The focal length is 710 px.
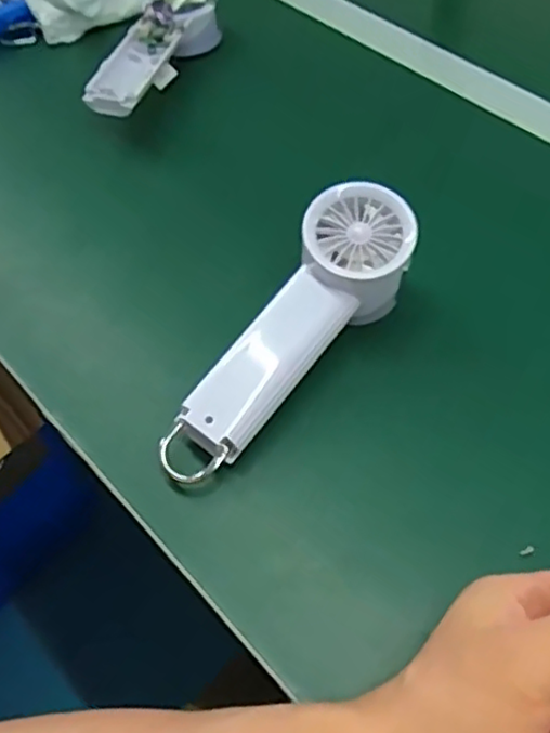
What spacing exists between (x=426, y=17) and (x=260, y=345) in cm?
91.5

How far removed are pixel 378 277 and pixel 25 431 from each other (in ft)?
1.050

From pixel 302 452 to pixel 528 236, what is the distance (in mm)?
229

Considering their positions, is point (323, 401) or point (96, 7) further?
point (96, 7)

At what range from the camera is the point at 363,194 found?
40.1cm

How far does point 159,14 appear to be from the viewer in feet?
1.953

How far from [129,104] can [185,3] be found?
4.93 inches

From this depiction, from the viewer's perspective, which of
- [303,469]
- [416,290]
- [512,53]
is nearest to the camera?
[303,469]

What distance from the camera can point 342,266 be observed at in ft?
1.309

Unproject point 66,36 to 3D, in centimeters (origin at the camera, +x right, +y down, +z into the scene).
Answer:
(-18.3, -29.0, 64.0)

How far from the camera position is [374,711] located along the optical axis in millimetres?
264

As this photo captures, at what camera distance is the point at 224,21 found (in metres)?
0.609

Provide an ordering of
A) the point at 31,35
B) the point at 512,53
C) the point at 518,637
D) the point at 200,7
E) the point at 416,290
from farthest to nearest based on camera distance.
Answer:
1. the point at 512,53
2. the point at 31,35
3. the point at 200,7
4. the point at 416,290
5. the point at 518,637

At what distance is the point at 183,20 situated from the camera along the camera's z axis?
0.592m

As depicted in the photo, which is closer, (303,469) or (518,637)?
(518,637)

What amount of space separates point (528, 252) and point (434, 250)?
64 millimetres

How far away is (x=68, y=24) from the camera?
2.088ft

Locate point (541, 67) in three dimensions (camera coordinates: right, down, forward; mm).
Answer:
(434, -485, 1153)

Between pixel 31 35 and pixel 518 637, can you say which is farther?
pixel 31 35

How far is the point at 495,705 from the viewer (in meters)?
0.237

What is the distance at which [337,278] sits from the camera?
401 mm

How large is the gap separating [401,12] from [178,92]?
2.114ft

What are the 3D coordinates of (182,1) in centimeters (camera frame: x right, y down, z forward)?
(-7.6, -29.9, 59.3)
